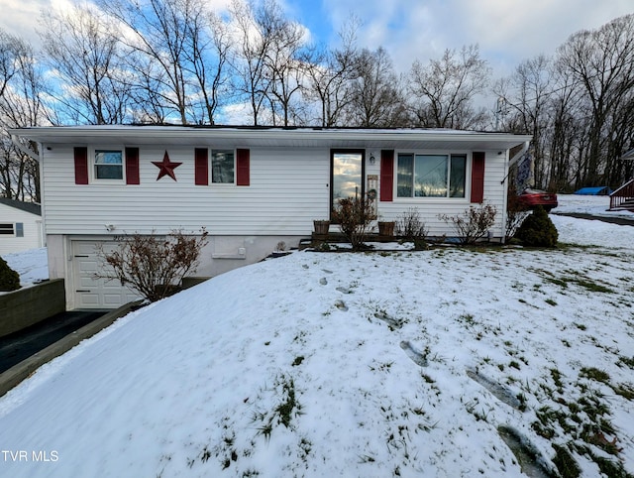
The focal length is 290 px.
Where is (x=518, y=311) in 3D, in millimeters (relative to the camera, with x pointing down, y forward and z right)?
(866, 3457, 2398)

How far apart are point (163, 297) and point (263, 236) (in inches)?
119

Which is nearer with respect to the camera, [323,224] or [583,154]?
[323,224]

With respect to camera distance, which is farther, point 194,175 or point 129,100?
point 129,100

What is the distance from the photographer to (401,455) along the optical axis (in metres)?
1.77

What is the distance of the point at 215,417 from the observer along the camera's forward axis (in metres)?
2.05

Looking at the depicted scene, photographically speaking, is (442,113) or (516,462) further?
(442,113)

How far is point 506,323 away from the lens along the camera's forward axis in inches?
125

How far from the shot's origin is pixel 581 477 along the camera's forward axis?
1704mm

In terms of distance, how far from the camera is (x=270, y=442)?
1851 mm

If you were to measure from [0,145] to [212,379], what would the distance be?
1194 inches

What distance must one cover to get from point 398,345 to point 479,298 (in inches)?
67.9

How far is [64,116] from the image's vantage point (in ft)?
63.8

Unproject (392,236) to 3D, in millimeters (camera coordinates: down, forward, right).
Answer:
(-66, 7758, 2023)

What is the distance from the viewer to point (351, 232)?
7.02 m

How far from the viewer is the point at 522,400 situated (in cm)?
220

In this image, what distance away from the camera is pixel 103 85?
18406 mm

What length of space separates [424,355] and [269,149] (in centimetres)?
700

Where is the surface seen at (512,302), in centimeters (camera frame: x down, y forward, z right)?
(81, 369, 248)

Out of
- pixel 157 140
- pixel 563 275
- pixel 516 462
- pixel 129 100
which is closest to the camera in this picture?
pixel 516 462

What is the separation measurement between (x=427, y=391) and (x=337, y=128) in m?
7.51

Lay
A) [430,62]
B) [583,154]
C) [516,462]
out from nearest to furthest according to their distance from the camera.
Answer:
[516,462], [430,62], [583,154]

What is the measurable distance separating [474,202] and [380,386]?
757 cm
